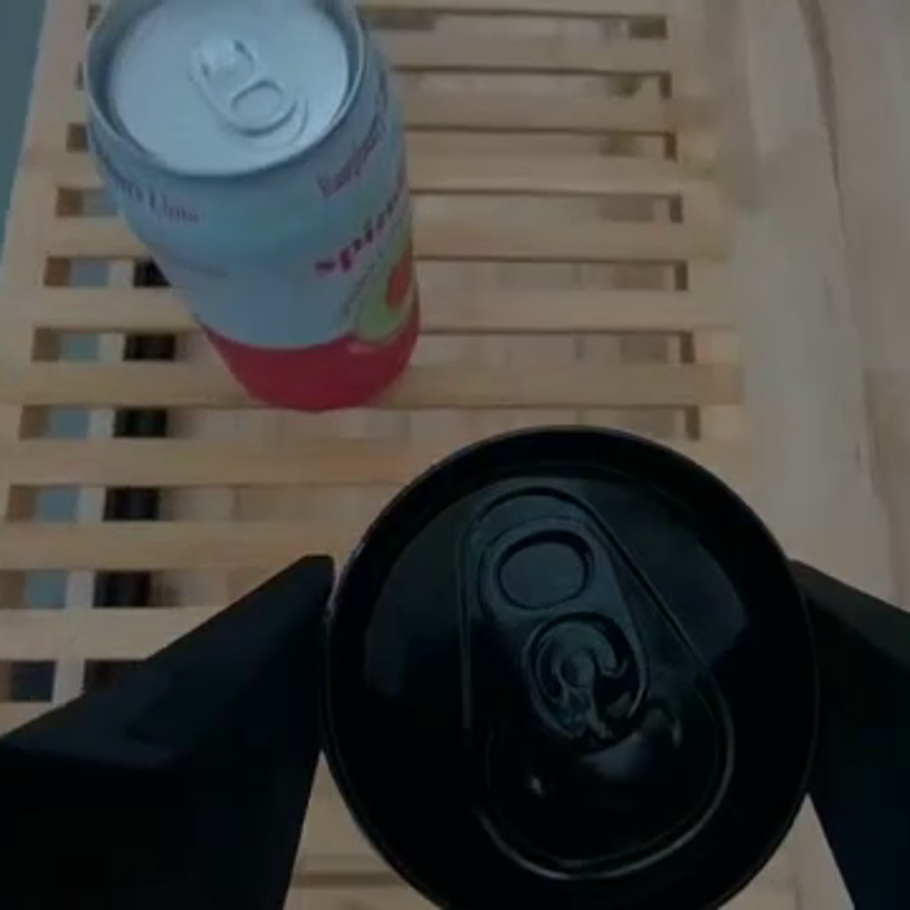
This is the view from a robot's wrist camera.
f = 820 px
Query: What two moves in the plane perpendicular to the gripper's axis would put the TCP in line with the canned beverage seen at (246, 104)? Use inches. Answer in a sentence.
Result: The sideways and vertical offset from the gripper's axis to the canned beverage seen at (246, 104) is 2.3 in to the left and 2.6 in up.
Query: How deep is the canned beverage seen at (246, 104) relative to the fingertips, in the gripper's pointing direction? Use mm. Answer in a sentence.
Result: The fingertips would draw even with the canned beverage seen at (246, 104) after a forward move of 74 mm.
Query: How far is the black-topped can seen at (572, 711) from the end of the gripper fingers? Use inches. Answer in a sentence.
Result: The black-topped can seen at (572, 711) is located 1.0 in from the end effector's fingertips.
